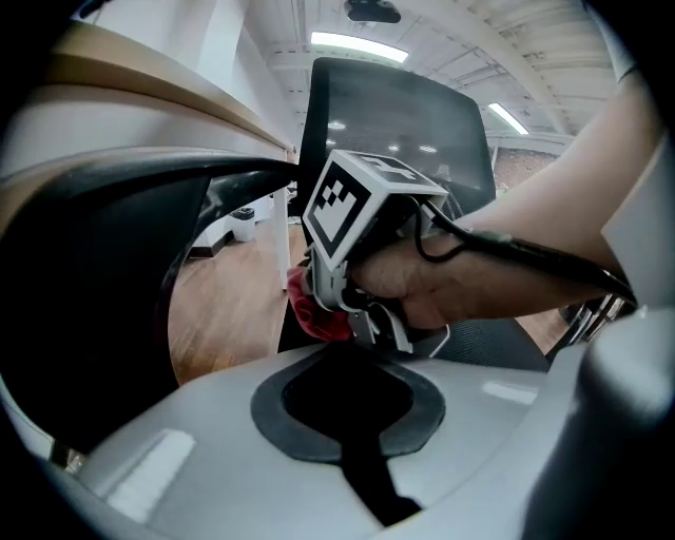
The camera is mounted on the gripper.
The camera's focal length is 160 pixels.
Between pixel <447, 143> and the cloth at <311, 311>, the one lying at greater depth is pixel <447, 143>.
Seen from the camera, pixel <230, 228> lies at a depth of 134.6 cm.
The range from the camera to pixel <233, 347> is 57.8 cm.
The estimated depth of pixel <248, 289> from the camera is 89.7 cm.
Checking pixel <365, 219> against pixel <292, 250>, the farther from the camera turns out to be pixel <292, 250>.
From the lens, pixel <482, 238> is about 7.6 cm away.
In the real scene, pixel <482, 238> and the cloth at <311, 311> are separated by 17.3 cm, point to point.
